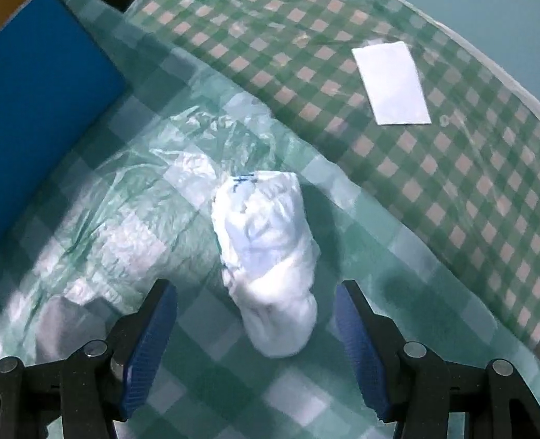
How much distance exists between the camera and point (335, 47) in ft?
1.86

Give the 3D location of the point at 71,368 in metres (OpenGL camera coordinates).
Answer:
(-0.047, -0.037, -0.060)

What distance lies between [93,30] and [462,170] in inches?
23.49

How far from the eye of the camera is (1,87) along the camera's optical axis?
11.4 cm

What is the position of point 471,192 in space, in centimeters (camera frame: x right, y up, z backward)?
(37.3, 4.6, -50.4)

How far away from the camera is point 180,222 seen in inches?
7.25

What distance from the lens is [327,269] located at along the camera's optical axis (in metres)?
0.18

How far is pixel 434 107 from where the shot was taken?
51.8 cm

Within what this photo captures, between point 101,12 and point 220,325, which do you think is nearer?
point 220,325

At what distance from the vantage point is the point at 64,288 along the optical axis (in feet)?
0.59

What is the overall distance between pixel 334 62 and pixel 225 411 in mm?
596

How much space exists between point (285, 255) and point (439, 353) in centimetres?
12.2

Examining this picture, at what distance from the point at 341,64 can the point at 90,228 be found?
21.49 inches

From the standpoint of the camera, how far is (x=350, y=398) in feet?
0.54

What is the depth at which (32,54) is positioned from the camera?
0.12m

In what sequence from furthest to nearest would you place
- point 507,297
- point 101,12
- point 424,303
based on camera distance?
point 507,297
point 101,12
point 424,303

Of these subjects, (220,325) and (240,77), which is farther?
(240,77)

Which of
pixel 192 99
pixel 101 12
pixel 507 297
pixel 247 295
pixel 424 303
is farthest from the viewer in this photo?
pixel 507 297

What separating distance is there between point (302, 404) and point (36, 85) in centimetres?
24.1

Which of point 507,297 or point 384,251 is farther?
point 507,297

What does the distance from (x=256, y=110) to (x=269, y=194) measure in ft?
0.27

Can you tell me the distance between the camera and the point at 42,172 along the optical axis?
7.42 inches

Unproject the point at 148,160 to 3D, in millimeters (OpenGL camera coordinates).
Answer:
(-78, 37, -191)
